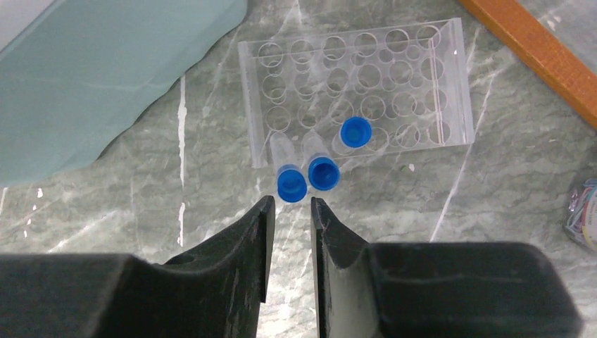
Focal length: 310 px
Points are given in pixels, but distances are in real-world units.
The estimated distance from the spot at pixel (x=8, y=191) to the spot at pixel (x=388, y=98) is 274 millimeters.
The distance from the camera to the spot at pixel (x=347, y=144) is 132 millimeters.
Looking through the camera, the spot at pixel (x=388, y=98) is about 213 millimeters away.
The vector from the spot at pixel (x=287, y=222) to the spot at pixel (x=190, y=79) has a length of 121 millimeters.
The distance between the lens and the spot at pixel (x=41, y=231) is 214 millimeters.
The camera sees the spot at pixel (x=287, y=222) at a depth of 215 millimeters.
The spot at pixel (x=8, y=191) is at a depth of 212 millimeters.
